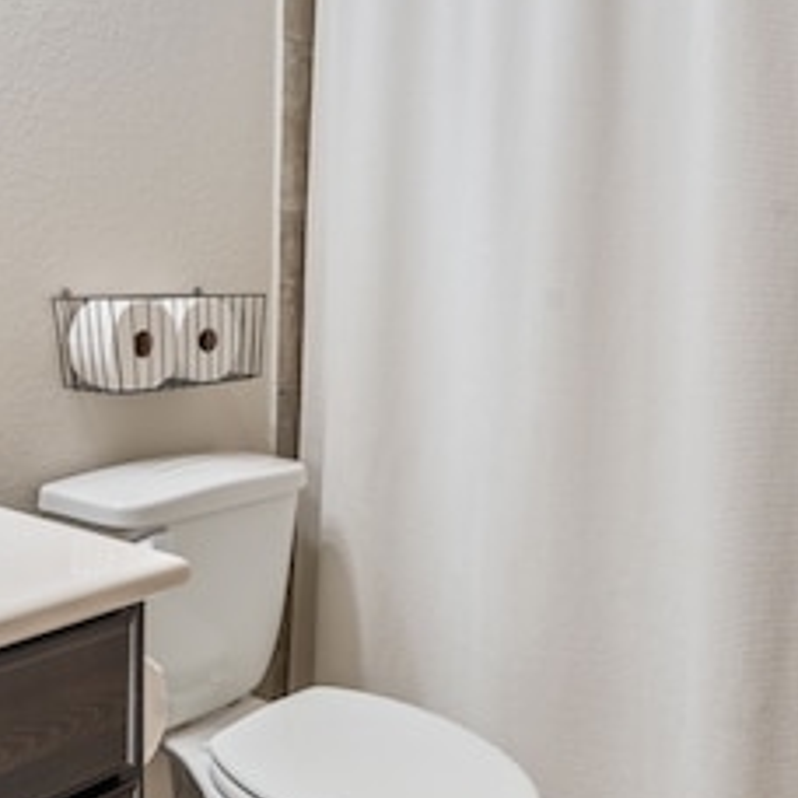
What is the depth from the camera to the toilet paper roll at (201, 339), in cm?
164.6
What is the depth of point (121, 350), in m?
1.508
